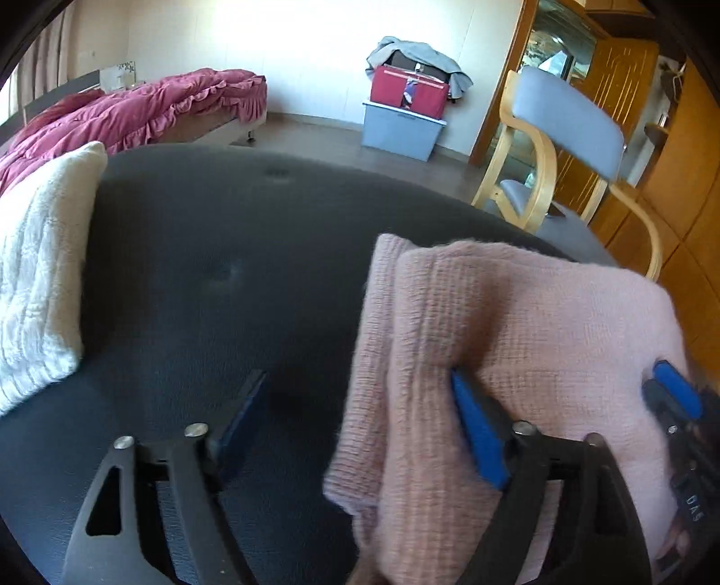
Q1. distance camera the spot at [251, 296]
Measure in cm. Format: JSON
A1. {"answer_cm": 15.3}

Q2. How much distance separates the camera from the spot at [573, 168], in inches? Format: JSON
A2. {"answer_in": 63.7}

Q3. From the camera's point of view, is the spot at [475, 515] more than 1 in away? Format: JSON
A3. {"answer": true}

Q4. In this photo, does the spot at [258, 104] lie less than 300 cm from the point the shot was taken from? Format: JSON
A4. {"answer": true}

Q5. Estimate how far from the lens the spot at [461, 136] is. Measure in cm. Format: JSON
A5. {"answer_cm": 192.5}

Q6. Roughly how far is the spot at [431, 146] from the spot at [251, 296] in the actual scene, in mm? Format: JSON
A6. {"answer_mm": 2032}

